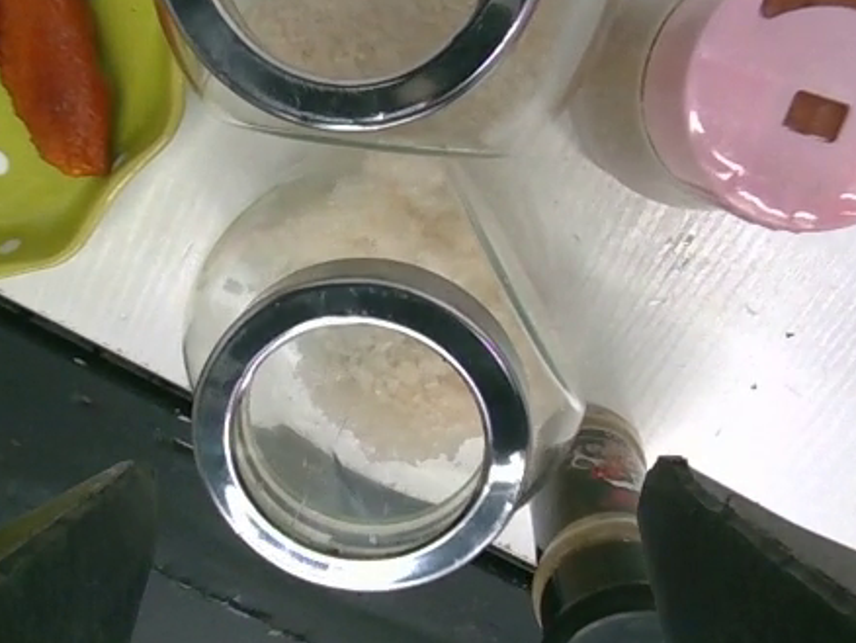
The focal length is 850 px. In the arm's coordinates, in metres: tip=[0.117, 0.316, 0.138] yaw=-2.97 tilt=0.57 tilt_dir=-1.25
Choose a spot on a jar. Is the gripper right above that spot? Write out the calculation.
Jar: pixel (384, 403)
Spot straight below the gripper: (410, 427)
Offset right in the picture: about -0.006 m
Offset up in the picture: about 0.005 m
Picture right, in the arm's axes = (cos(yaw), sin(yaw)) = (cos(-2.97), sin(-2.97)) = (-0.985, -0.171)
Picture up, in the arm's axes = (-sin(yaw), cos(yaw)) = (0.171, -0.985)
Move = offset right * picture right + offset up * picture up = -0.006 * (-0.985, -0.171) + 0.005 * (0.171, -0.985) = (0.007, -0.004) m
New position = tip + move = (0.117, 0.316) + (0.007, -0.004) = (0.124, 0.312) m
Distance to move = sqrt(0.007^2 + (-0.004)^2) = 0.008 m
Lined up (within 0.02 m)? 0.008 < 0.02, so yes
